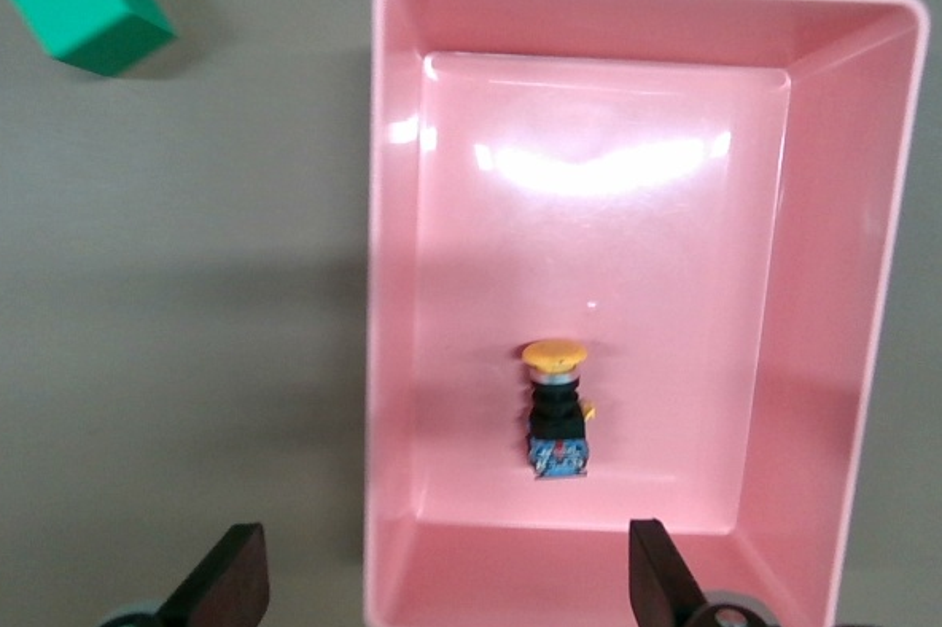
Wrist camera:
The side offset from the fingertips to the tray at (395, 242) works out to 3.6 centimeters left.
The axial distance from the jaws to the tray at (395, 242) is 16.4 centimeters.
The remaining forward travel before the fingers are even with the button at (556, 409) is 20.2 centimeters.
